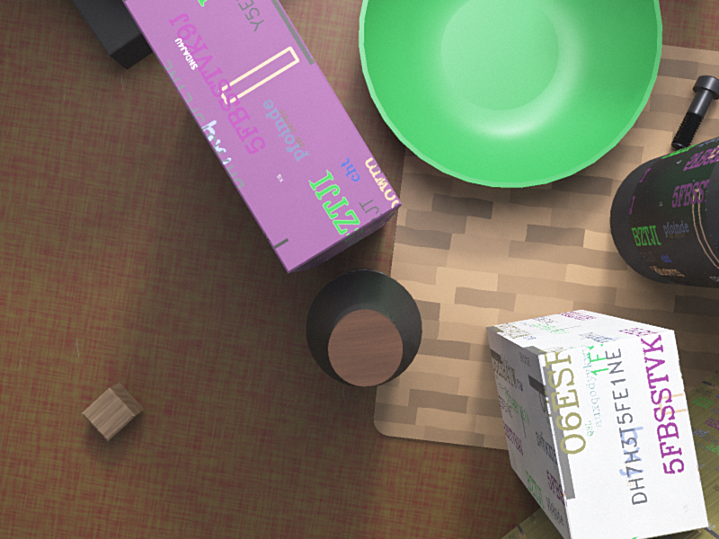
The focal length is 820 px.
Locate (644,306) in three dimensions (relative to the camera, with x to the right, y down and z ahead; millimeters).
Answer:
(195, 25, 561)

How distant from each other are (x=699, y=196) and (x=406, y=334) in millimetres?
164

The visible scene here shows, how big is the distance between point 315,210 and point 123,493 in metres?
0.314

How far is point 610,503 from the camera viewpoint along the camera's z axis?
397 millimetres

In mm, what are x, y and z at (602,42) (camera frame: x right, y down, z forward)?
(161, -151, 546)

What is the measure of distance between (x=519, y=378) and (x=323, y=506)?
7.22 inches

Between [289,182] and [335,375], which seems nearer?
[289,182]

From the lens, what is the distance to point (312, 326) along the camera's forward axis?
41.2cm

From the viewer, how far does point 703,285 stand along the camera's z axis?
481 millimetres

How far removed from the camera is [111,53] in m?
0.521

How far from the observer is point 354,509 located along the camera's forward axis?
566mm

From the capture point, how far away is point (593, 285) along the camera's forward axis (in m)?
0.561

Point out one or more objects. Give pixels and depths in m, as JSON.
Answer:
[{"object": "bottle", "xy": [363, 332], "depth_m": 0.330}, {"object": "bolt", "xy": [696, 110], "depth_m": 0.544}]

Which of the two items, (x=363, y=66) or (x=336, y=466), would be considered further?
(x=336, y=466)

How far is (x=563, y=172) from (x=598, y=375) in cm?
16.5

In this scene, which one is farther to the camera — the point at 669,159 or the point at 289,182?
the point at 669,159

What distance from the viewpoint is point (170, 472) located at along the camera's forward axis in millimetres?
565

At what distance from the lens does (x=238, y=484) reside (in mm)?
565
